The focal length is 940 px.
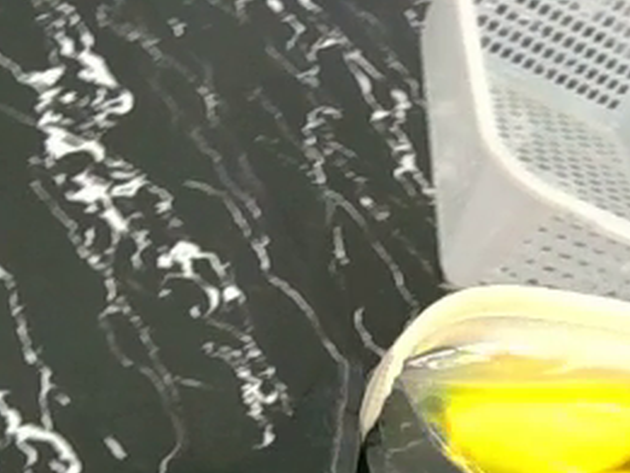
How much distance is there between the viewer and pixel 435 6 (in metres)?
0.642

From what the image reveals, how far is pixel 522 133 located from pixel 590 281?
220mm

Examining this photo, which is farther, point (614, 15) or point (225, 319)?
point (614, 15)

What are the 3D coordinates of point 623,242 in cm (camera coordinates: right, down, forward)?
(14.7, 0.3, 44.0)

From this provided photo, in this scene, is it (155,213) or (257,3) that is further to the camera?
(257,3)

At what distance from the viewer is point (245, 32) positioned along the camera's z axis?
0.624 m

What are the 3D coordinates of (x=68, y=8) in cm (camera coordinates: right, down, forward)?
(-14.1, -13.1, 55.6)

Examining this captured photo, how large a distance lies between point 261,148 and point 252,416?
0.615ft

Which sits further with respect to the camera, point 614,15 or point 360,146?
point 614,15

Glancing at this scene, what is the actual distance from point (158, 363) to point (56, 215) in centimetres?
8.8

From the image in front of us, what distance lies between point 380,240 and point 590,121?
30.7 centimetres

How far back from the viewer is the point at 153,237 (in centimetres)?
45.2

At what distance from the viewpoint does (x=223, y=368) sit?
41.4 centimetres

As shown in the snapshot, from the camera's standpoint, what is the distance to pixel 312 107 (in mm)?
596

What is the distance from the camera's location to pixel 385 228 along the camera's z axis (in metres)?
0.540

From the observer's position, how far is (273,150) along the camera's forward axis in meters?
0.545

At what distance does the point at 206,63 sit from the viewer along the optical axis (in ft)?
1.890

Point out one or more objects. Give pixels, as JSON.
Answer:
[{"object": "banana", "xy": [580, 462]}]
